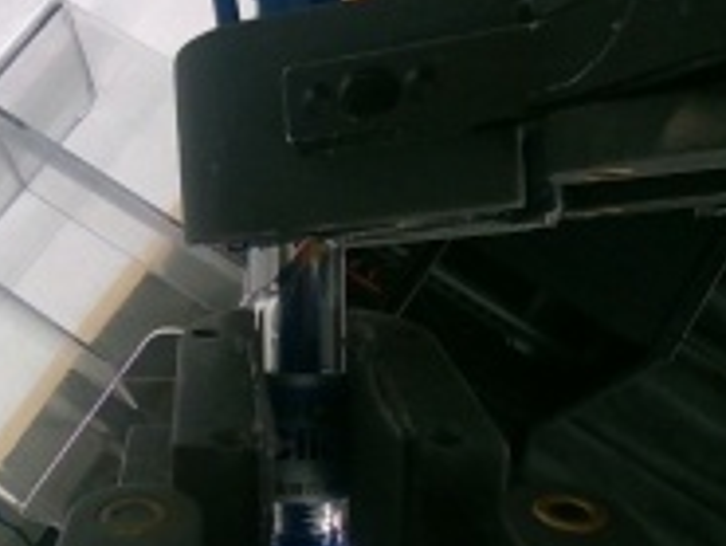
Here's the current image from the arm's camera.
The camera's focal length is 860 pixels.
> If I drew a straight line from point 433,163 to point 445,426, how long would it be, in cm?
2.4 cm
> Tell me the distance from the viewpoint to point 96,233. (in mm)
221 mm
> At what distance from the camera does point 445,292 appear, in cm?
200.3 cm
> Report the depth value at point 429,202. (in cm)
7.5 cm
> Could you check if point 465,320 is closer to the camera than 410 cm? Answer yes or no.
yes
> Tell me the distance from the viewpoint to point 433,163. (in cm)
7.4 cm
